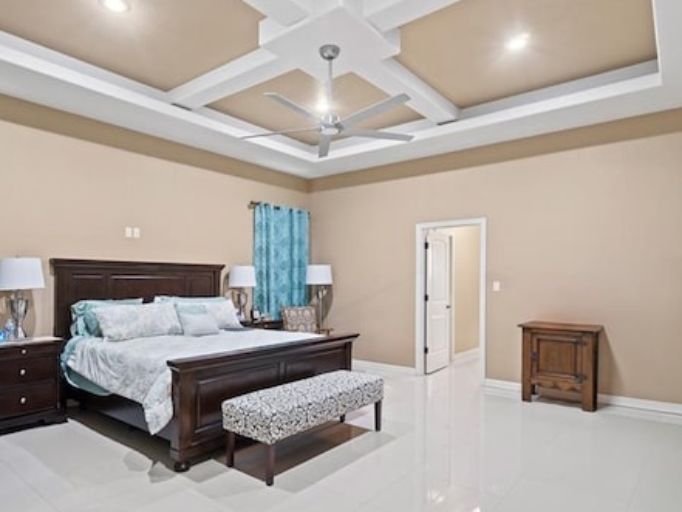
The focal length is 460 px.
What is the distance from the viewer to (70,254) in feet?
15.1

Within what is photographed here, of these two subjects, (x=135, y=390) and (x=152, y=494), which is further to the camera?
(x=135, y=390)

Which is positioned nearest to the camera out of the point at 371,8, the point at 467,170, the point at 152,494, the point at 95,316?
the point at 152,494

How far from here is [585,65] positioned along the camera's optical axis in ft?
14.3

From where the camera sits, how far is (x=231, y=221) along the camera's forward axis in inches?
247

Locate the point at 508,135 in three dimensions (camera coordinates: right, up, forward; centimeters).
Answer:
(189, 136, 544)

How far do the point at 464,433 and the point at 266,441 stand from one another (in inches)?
75.7

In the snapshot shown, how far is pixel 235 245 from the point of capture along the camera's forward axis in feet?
20.8

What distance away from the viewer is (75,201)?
183 inches

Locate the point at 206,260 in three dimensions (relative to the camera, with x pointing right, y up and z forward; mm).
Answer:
(-1776, -72, 5963)

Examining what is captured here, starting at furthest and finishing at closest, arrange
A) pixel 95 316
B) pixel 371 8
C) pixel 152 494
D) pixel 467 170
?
pixel 467 170
pixel 95 316
pixel 371 8
pixel 152 494

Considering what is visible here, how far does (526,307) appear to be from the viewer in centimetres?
547

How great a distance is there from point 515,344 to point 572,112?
102 inches

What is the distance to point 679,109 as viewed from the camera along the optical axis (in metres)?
4.66

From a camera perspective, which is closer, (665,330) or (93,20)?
(93,20)

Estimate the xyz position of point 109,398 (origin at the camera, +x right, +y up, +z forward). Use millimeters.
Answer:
(-1997, -1226, 3793)

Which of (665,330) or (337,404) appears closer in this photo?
(337,404)

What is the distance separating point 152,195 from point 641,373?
5615mm

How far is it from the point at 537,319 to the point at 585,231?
1.09 m

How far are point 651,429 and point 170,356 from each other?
13.7ft

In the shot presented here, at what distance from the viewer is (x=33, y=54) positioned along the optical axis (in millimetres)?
3776

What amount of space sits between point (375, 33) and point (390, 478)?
3069 mm

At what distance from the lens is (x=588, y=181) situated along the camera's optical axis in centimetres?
511
